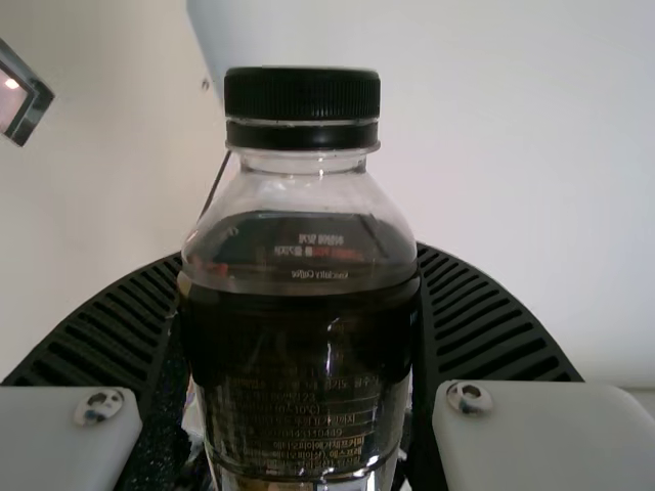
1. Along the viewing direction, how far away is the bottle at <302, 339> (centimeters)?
8.5
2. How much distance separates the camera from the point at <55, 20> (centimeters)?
29.5
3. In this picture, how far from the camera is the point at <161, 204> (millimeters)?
517
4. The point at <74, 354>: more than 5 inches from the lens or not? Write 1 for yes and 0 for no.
0
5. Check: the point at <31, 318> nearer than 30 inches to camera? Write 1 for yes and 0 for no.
1
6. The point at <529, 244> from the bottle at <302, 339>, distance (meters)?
0.730
